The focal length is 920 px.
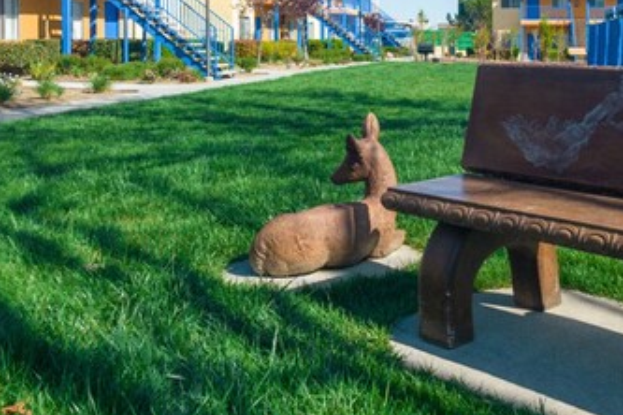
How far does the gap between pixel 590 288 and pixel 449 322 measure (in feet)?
3.92

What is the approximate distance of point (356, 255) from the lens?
480cm

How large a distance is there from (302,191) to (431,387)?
140 inches

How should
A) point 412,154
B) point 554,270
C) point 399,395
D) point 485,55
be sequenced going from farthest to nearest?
point 485,55, point 412,154, point 554,270, point 399,395

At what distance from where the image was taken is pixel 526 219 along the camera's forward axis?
3.08m

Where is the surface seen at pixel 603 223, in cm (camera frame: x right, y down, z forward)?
(94, 5, 291)

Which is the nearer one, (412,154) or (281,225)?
(281,225)

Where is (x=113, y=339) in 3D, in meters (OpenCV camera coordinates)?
(-0.67, 0.45, 3.21)

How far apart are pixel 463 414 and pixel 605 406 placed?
22.3 inches

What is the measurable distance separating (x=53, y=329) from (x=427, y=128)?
777cm

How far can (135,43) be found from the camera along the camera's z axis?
100 feet

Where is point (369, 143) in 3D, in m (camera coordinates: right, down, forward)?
(0.30, -0.33, 4.75)

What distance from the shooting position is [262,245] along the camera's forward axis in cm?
449

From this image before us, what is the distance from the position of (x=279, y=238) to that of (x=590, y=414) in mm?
1917

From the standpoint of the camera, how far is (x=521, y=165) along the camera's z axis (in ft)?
12.4

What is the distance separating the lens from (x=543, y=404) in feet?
9.55

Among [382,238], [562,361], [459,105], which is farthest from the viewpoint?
[459,105]

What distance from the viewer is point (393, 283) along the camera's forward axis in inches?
175

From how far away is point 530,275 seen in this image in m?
4.03

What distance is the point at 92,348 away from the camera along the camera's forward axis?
3.16m

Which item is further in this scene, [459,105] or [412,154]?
[459,105]

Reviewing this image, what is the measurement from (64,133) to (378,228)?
6653 millimetres

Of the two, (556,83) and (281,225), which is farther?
(281,225)
